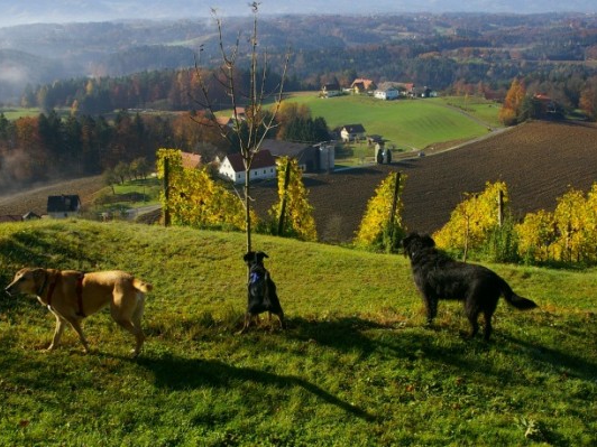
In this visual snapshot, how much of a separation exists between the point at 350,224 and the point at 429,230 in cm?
761

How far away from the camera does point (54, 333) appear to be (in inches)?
410

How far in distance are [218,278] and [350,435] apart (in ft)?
35.8

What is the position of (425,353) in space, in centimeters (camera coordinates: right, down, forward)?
(237, 242, 990)

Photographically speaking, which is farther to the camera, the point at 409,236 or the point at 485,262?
the point at 485,262

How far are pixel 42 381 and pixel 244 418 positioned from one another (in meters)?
3.39

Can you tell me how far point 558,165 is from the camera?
7594cm

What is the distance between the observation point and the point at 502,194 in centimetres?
2968

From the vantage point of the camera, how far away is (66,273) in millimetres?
9333

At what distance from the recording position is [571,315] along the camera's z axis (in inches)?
490

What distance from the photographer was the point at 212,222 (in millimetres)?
30818

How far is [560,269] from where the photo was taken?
24.2 meters

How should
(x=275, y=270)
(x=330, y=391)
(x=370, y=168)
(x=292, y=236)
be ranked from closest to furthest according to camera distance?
(x=330, y=391) → (x=275, y=270) → (x=292, y=236) → (x=370, y=168)

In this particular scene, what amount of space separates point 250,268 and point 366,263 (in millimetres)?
11120

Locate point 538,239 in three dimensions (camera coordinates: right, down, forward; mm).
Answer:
(14507, 952, 32281)

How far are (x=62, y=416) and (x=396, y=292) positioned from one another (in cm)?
1202

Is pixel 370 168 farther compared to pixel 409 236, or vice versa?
pixel 370 168

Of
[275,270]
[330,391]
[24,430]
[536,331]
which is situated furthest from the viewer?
[275,270]

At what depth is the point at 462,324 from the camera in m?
11.2

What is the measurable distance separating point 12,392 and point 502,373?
8135mm

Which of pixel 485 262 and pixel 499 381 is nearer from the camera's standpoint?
pixel 499 381

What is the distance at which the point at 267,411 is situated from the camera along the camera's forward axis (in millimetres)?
8113

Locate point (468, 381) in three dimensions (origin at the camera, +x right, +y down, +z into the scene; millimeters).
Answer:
(2913, 2712, 9127)
